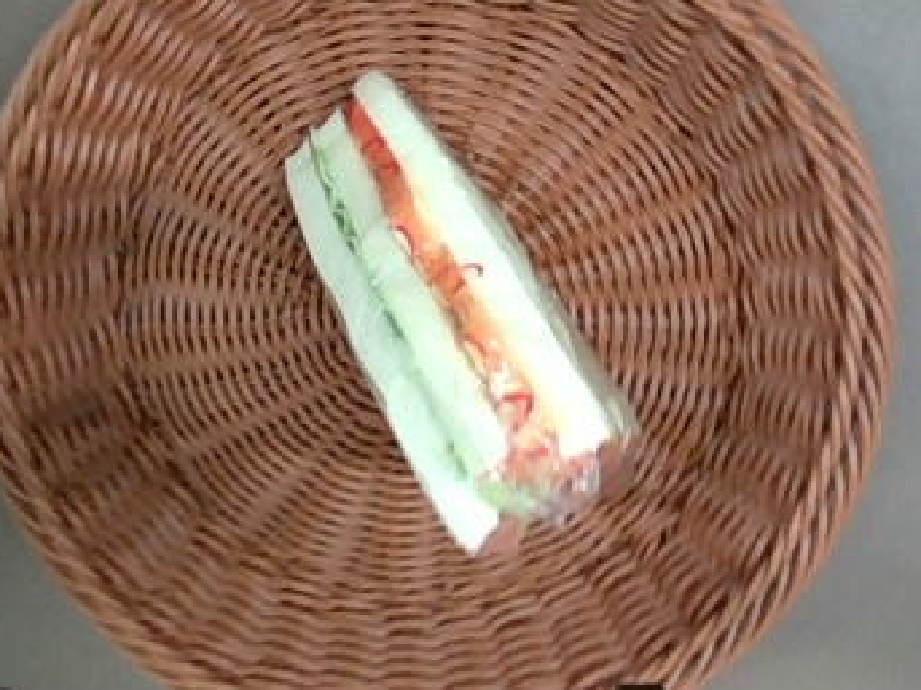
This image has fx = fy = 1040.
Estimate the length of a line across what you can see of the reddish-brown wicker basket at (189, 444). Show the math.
Real size ≈ 29.1 cm
Edge pixels: (14, 510), (835, 100)
Size in the image = √((835 − 14)² + (510 − 100)²) = 918 px
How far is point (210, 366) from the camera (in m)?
0.372
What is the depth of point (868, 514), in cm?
38.0
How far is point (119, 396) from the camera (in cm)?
37.2
